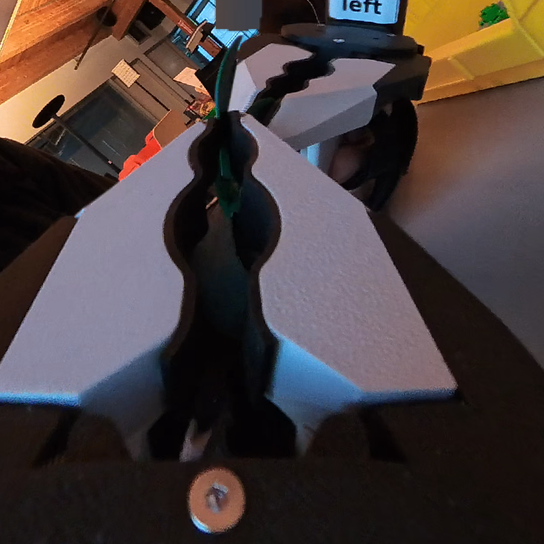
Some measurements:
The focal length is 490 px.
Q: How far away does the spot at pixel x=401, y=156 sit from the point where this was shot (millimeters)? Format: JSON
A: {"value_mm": 270}
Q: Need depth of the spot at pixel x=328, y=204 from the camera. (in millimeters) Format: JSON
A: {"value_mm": 98}
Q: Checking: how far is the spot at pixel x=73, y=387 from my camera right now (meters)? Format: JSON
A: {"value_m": 0.068}
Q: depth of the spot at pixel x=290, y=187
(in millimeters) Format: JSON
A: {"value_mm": 101}
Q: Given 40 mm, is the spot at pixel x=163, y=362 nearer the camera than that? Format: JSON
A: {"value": false}
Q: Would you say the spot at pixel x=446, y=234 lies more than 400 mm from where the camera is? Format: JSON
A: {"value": false}
